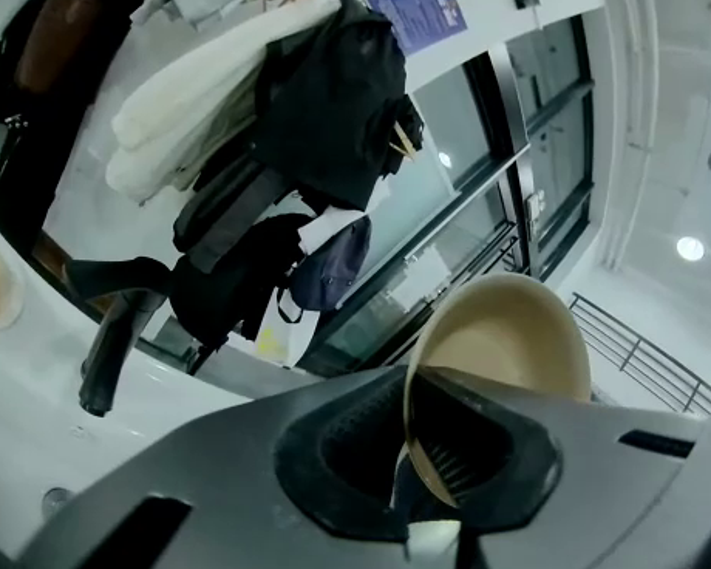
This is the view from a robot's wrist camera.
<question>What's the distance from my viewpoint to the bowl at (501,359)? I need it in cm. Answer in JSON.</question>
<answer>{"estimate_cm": 12.5}</answer>
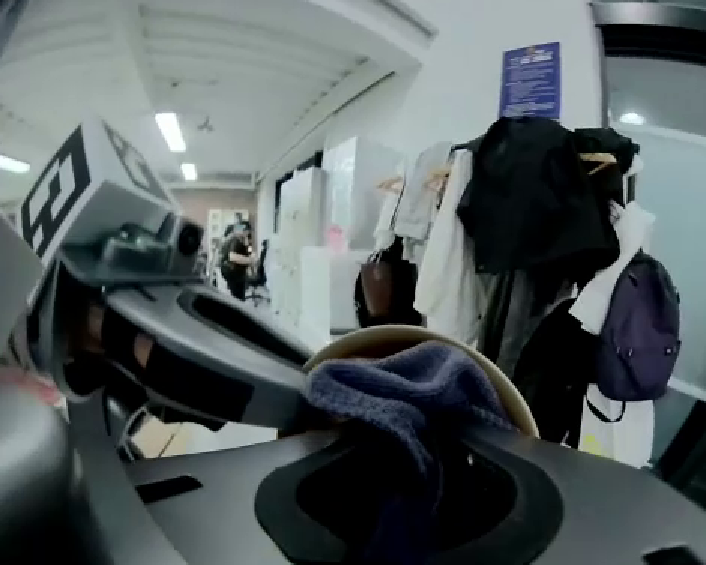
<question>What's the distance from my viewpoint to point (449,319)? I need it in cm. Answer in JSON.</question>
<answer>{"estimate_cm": 75.9}</answer>
